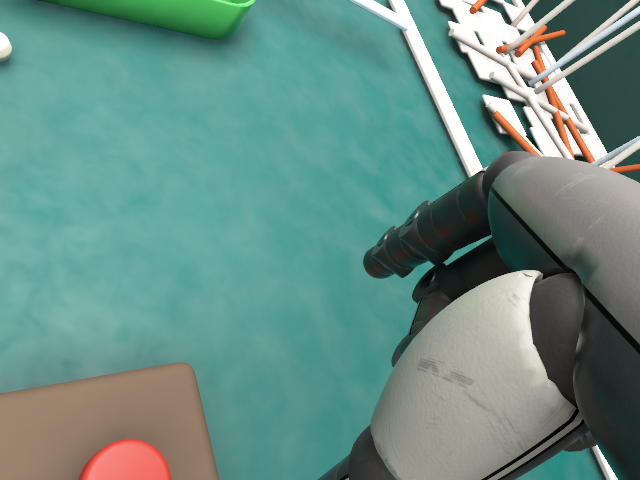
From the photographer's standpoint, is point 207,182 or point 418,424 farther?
point 207,182

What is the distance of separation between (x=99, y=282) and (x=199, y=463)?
15.9cm

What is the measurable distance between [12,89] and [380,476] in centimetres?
47.6

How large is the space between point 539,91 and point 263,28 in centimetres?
60.4

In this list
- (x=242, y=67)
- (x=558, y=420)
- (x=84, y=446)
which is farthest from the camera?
(x=242, y=67)

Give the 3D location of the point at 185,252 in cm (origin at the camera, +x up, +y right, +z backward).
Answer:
(-1.1, -11.6, -47.2)

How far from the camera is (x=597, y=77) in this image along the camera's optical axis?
7.074ft

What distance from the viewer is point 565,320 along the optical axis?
7.1 centimetres

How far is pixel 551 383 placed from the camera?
71 mm

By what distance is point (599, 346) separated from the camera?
0.210 ft

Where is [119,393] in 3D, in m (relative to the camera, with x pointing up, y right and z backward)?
(-0.095, -0.125, -0.340)

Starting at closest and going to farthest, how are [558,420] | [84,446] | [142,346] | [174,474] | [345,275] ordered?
[558,420] → [84,446] → [174,474] → [142,346] → [345,275]

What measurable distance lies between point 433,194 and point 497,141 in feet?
0.815

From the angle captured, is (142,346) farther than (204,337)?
No

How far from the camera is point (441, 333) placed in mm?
81

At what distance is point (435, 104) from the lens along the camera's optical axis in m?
0.831

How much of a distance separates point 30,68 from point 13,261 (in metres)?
0.183

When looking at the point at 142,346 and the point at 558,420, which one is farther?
the point at 142,346

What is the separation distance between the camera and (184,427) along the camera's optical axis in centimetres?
35.3

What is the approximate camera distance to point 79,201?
1.439 ft

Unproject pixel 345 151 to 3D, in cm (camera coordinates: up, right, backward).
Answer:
(10.7, 3.1, -66.2)

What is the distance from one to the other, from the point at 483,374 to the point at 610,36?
2.453 metres

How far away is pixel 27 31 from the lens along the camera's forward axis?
48.4 centimetres
